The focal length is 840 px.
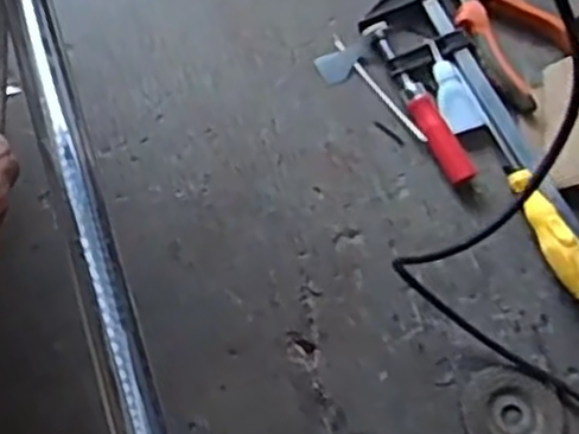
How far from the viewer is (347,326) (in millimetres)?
709

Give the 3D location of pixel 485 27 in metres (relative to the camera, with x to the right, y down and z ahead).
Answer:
(0.162, -0.163, 0.764)

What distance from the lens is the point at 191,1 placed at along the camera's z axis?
2.460 feet

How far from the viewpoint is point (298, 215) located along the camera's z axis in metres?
0.720

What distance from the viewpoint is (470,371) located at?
2.346ft

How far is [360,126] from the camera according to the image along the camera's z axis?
2.449ft

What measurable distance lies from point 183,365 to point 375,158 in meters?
0.239

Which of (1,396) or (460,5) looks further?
(460,5)

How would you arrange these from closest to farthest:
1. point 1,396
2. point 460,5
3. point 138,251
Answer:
point 1,396 → point 138,251 → point 460,5

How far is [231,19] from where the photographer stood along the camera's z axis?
75.0 centimetres

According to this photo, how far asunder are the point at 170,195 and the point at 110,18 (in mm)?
172

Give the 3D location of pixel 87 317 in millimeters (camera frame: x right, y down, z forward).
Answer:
(-80, 40, 327)

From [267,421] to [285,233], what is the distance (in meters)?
0.150

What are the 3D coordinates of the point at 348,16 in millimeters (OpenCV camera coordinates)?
(50, -179, 762)

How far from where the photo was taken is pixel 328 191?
72.7 centimetres

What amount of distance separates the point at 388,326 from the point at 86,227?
0.424 meters

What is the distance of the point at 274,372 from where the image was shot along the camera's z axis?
0.691 metres

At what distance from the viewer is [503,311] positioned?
2.410 feet

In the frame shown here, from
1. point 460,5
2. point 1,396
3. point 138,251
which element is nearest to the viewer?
point 1,396

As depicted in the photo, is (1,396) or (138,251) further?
(138,251)

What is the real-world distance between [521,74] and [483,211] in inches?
5.32

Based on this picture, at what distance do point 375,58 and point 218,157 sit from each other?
163 mm
